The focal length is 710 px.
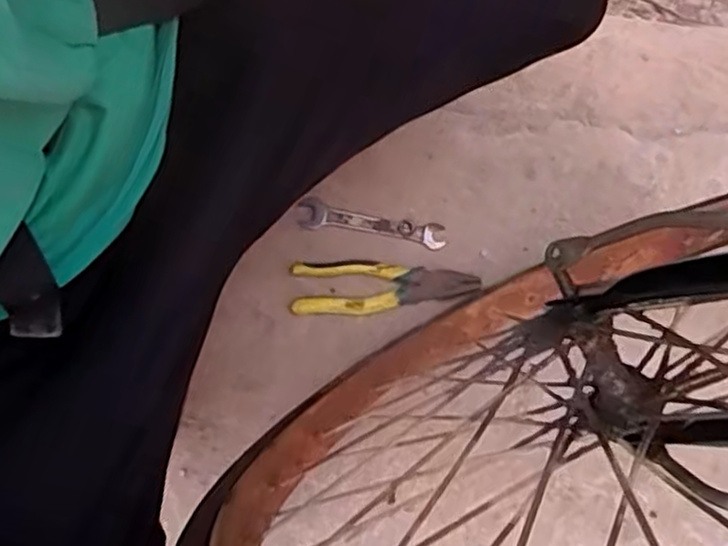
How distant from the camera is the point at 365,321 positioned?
2.487ft

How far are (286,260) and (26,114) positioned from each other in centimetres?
44.7

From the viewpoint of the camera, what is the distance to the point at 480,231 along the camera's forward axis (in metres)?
0.774

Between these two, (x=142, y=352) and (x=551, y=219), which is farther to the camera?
(x=551, y=219)

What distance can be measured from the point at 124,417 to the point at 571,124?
58.4 cm

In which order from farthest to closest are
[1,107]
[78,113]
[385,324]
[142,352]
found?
[385,324] → [142,352] → [78,113] → [1,107]

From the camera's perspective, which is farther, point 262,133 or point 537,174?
point 537,174

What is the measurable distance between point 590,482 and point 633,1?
0.580m

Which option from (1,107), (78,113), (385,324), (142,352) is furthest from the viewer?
(385,324)

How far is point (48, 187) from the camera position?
399 mm

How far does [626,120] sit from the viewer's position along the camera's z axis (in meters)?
0.811

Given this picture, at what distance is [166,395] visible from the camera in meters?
0.458

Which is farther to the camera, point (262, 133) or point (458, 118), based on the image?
point (458, 118)

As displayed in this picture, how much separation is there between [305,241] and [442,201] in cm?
15.7

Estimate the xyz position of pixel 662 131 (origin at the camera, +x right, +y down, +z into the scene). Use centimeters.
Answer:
(34.4, -16.5, 81.0)

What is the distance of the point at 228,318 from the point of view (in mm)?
770

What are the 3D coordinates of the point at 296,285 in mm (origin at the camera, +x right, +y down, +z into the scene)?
(-72, 12, 767)

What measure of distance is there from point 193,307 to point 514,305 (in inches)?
13.73

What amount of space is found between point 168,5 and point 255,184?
5.06 inches

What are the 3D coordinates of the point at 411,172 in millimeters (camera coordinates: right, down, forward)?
(53, -114, 790)

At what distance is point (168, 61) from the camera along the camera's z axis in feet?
1.528

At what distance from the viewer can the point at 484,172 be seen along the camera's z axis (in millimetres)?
792

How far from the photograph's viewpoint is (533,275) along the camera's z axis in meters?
0.711
